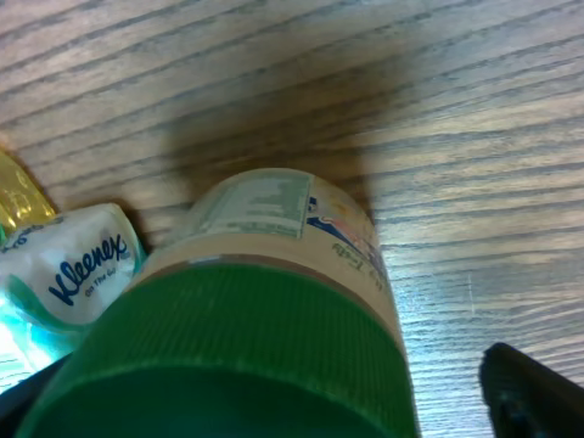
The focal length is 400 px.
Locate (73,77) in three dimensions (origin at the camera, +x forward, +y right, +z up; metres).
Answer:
(0.121, -0.066, 0.043)

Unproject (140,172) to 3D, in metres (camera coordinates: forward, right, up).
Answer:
(0.132, -0.049, 0.015)

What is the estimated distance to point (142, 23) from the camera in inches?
4.46

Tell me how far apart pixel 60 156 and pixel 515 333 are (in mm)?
172

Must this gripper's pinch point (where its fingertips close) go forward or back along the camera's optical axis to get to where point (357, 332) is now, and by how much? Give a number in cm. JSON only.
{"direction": "back", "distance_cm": 3.1}

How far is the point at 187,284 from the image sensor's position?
0.212ft

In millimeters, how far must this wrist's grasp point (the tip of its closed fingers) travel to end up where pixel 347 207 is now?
43

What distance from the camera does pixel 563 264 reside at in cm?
13.0

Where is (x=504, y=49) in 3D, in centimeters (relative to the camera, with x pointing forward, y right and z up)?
(10.6, 5.9, 4.7)

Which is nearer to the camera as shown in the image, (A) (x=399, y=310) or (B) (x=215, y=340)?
(B) (x=215, y=340)

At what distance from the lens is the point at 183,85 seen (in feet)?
0.391

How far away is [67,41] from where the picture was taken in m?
0.117

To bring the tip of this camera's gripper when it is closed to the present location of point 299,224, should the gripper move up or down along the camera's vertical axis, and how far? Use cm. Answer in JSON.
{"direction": "up", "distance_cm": 3.3}

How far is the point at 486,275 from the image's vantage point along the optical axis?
0.134m

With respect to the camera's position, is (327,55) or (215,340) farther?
(327,55)

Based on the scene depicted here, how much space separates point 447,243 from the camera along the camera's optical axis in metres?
0.131

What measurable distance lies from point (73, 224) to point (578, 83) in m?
0.151

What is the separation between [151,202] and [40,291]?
0.046m

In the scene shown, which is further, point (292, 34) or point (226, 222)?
point (292, 34)

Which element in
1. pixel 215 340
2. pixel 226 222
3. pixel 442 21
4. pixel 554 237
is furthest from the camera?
pixel 554 237

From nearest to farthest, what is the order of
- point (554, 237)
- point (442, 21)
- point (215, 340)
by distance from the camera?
point (215, 340), point (442, 21), point (554, 237)

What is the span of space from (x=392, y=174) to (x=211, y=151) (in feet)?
0.190

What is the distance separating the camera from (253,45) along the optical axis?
0.369 feet

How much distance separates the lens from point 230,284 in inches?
2.49

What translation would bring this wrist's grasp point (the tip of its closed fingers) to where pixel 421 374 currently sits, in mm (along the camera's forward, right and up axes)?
(60, 47, -28)

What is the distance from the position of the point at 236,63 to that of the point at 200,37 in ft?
0.040
